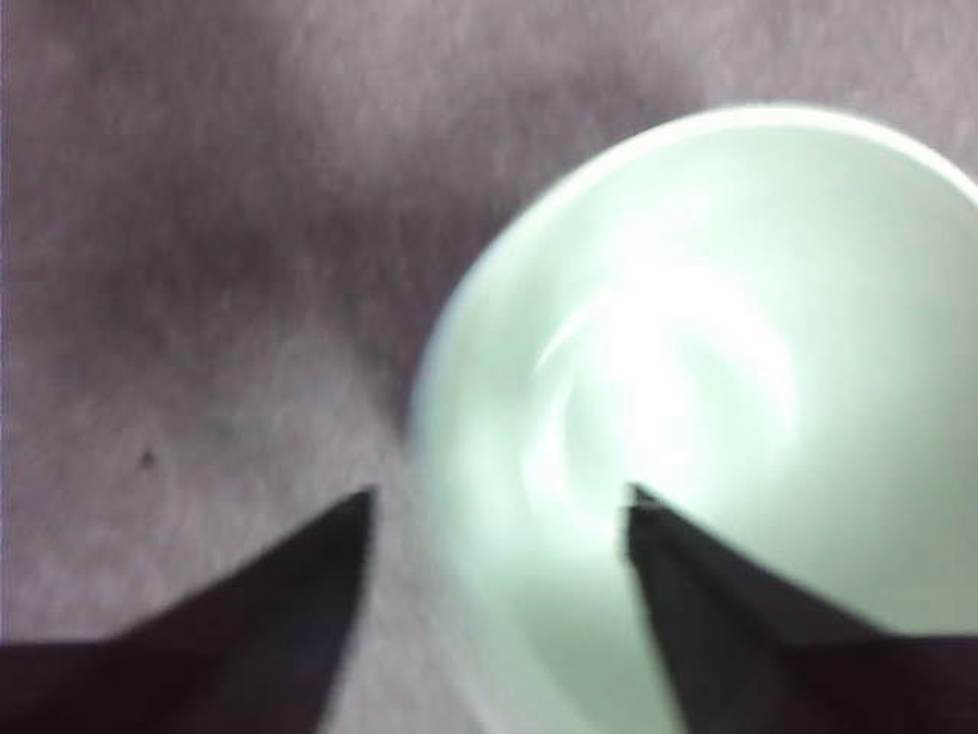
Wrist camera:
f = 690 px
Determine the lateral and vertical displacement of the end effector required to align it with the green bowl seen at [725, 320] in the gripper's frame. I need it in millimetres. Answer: 69 right; 10 up
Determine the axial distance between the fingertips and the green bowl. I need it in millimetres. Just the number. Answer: 91
